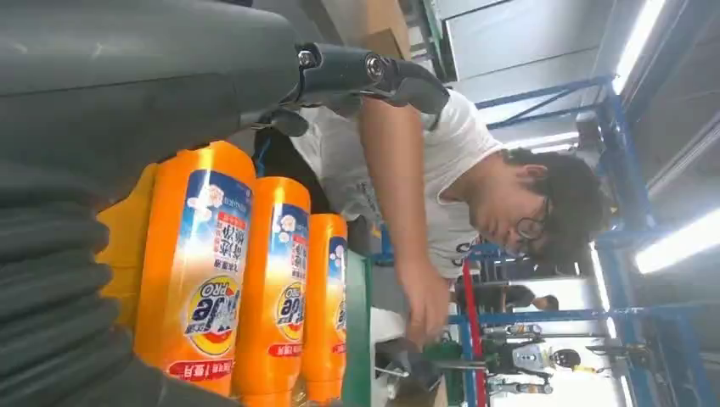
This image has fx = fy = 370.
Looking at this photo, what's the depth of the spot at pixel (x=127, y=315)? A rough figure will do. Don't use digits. thirty centimetres
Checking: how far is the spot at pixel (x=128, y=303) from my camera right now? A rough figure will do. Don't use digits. thirty centimetres
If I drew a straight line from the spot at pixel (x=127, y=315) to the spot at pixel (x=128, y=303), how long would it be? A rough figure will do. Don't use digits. one centimetre
